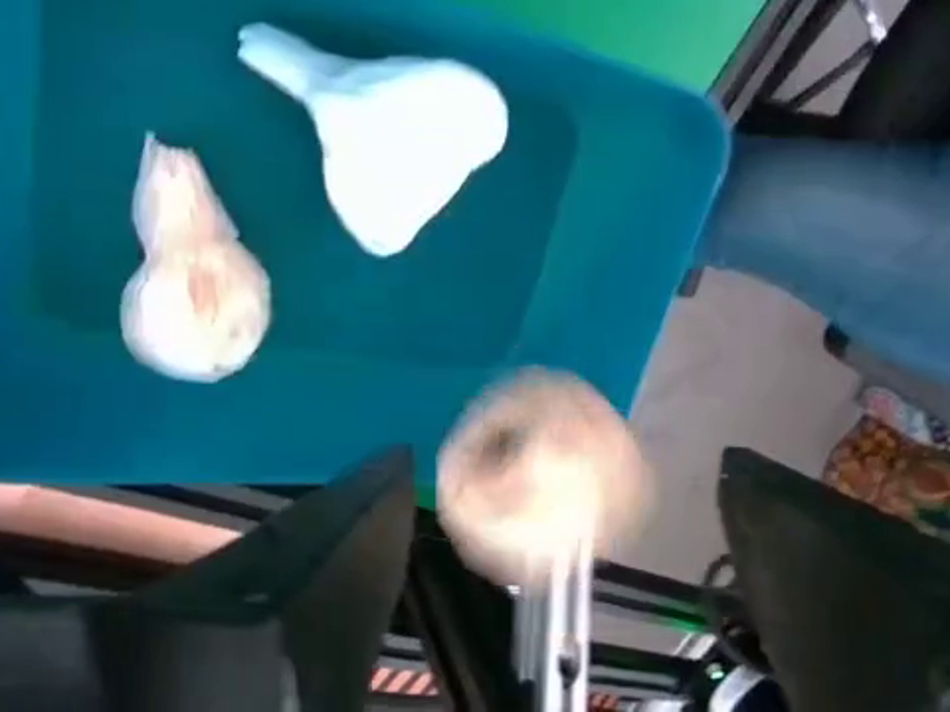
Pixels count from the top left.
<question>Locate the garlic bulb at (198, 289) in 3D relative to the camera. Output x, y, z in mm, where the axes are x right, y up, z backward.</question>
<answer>-82, 21, -181</answer>
